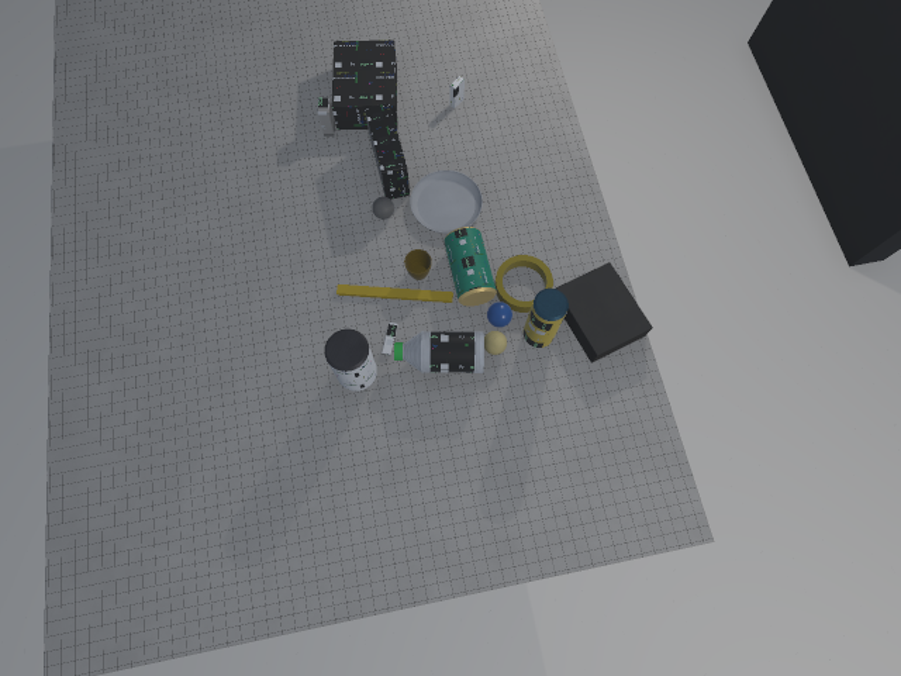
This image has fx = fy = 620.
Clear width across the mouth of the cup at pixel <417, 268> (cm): 4 cm
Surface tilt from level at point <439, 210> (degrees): 0 degrees
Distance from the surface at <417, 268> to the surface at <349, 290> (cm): 12 cm
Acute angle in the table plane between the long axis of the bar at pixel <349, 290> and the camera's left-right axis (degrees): 4 degrees
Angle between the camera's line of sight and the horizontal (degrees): 71 degrees
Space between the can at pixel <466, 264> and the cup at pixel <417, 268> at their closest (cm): 3 cm
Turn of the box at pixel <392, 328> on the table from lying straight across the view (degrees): 79 degrees
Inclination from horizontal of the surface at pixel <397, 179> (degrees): 90 degrees
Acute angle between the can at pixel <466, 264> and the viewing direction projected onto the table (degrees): 14 degrees
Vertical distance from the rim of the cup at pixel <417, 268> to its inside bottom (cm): 4 cm
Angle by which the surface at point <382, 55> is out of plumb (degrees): 90 degrees
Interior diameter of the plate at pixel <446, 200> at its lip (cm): 13 cm
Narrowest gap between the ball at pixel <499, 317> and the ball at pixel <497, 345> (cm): 1 cm
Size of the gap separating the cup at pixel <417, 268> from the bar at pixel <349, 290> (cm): 2 cm
